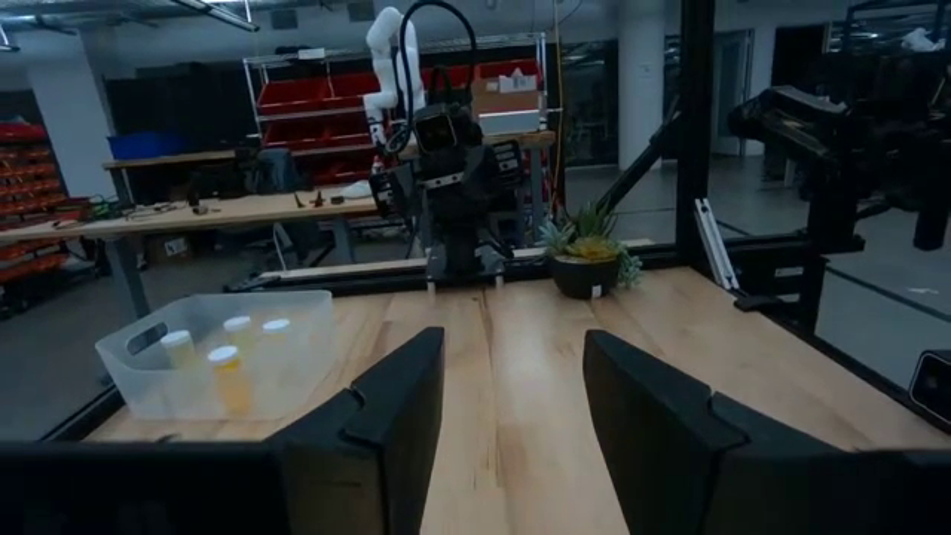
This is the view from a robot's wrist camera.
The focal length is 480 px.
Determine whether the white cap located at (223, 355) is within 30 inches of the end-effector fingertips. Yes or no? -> yes
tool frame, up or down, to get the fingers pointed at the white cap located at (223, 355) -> down
